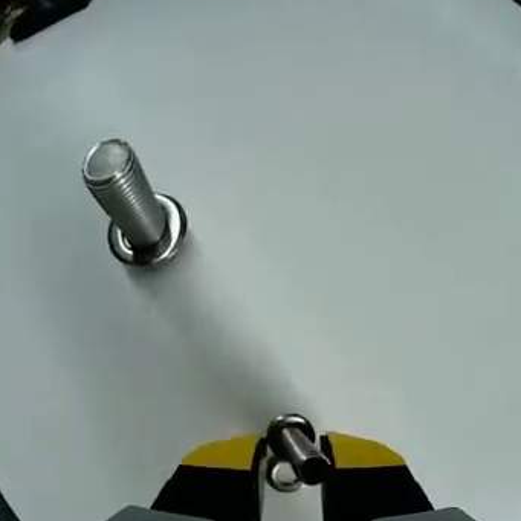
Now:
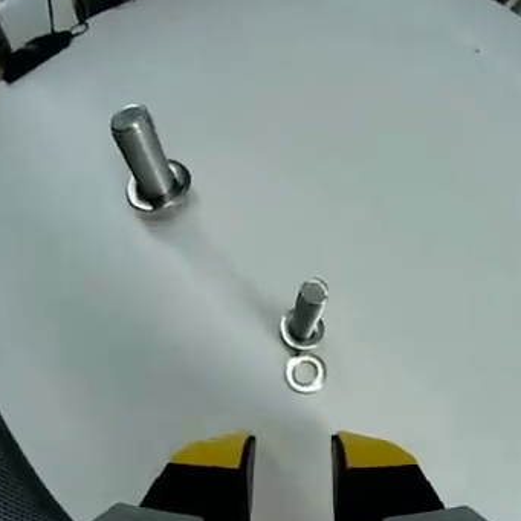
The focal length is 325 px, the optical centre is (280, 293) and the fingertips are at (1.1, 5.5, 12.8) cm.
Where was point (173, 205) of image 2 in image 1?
[164, 258]
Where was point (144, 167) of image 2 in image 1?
[128, 220]
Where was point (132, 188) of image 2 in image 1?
[116, 237]
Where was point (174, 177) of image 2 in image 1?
[166, 226]
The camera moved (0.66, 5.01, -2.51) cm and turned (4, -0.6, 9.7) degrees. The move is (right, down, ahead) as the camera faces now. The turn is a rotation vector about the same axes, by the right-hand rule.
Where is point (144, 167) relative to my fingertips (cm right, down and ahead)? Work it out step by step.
In image 1: (128, 220)
Lens distortion: too large to triangulate
Depth ≈ 13.7 cm
Right of the camera ≈ -6.5 cm
Down from the camera ≈ -6.0 cm
Offset = (right, down, depth) - fingertips = (-6.5, -6.0, 13.7) - (1.1, 5.5, 12.8) = (-7.6, -11.5, 0.9) cm
If I closed now, would that point be between the fingertips? no
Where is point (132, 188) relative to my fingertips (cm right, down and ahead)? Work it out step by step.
In image 1: (116, 237)
Lens distortion: too large to triangulate
Depth ≈ 16.0 cm
Right of the camera ≈ -8.3 cm
Down from the camera ≈ -5.8 cm
Offset = (right, down, depth) - fingertips = (-8.3, -5.8, 16.0) - (1.1, 5.5, 12.8) = (-9.4, -11.3, 3.2) cm
If I closed now, would that point be between the fingertips? no
